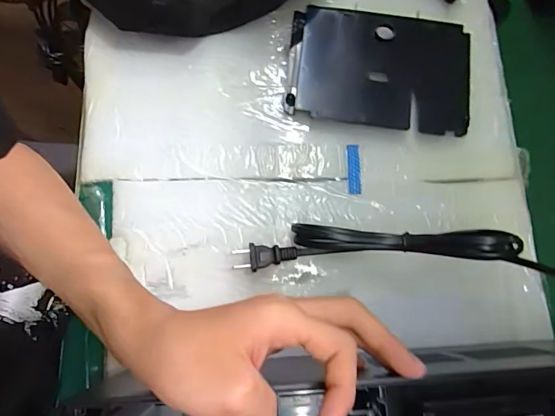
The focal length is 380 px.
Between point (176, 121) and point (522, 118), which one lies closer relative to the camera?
point (176, 121)

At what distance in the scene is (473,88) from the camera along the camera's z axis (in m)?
0.395

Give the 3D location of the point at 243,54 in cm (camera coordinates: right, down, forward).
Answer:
(-3.5, -15.6, 39.3)

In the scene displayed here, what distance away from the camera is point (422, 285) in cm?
35.3

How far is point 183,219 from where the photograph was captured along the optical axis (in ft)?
1.167

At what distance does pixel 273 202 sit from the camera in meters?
0.360

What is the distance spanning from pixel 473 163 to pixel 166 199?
0.299 metres

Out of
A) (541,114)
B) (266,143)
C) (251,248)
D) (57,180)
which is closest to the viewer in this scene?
(57,180)

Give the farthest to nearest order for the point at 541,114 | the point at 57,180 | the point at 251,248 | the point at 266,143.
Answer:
the point at 541,114
the point at 266,143
the point at 251,248
the point at 57,180

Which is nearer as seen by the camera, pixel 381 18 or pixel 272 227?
pixel 272 227

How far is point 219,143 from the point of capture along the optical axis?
0.369 metres

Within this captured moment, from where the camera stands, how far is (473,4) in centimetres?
40.9

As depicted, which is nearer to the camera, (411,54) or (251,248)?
(251,248)

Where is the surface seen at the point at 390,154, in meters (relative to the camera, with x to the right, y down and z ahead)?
(0.109, -0.051, 0.369)

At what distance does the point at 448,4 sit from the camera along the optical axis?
40.7 centimetres

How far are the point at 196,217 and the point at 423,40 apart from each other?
287mm

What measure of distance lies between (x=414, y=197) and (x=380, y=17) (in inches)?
7.38

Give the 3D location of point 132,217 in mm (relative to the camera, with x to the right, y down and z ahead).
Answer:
(-132, 8, 354)

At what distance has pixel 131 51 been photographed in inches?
15.56

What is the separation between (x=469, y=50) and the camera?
1.329 ft

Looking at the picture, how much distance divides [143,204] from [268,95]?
161mm

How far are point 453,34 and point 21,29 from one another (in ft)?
2.054

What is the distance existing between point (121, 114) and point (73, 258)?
19.5cm
